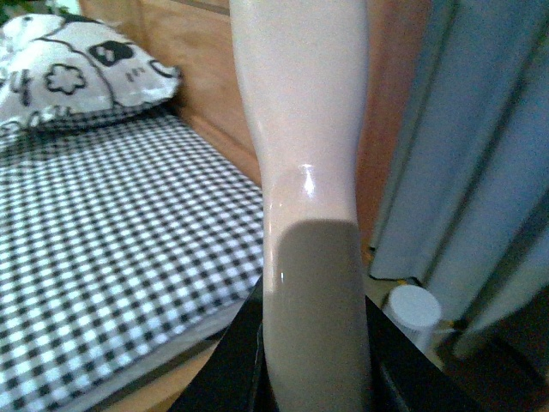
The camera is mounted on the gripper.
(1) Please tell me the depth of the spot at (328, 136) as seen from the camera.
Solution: Approximately 0.084 m
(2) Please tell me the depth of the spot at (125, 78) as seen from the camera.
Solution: Approximately 0.712 m
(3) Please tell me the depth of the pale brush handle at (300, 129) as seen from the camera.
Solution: Approximately 0.084 m
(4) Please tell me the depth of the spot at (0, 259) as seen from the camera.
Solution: Approximately 0.446 m
